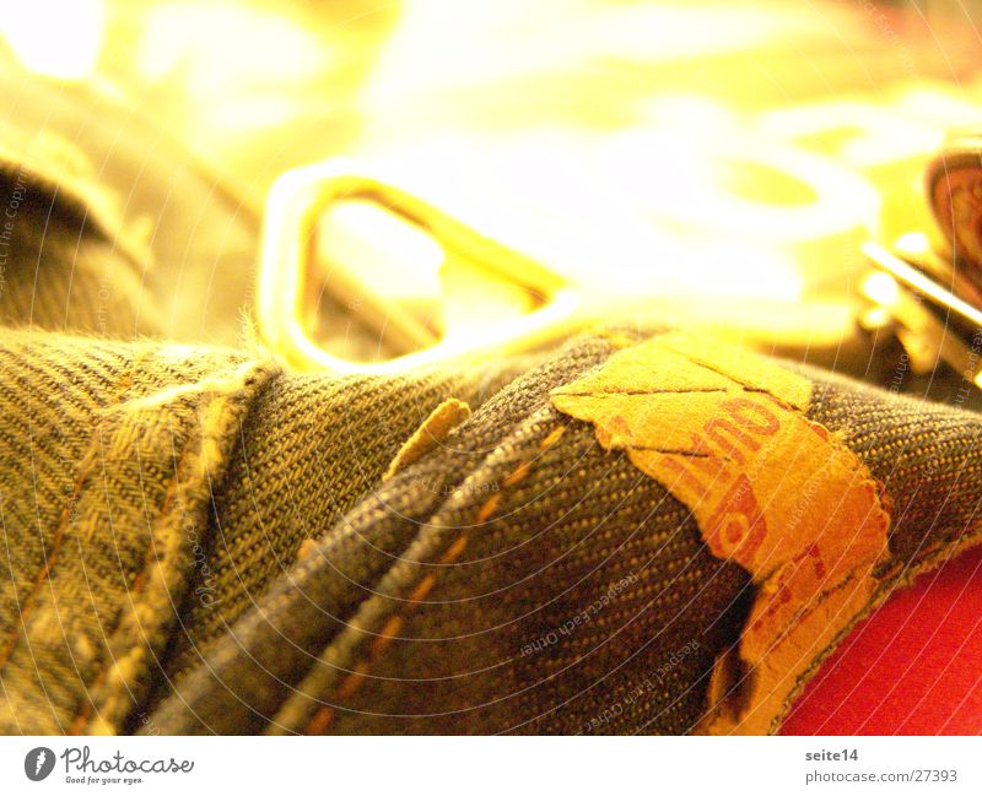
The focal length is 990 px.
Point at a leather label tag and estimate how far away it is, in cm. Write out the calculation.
Position in the image: (746, 499)
Endpoints: (662, 337), (824, 650)
Size in pixels = √((824 - 662)² + (650 - 337)²) = 352 px
Physical size ≈ 4.2 cm
Depth = focal length × physical size / size in pixels = 990 × 4.2 / 352 = 11.8 cm
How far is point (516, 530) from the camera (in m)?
0.108
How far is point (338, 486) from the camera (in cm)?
11.8
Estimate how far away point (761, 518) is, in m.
0.115
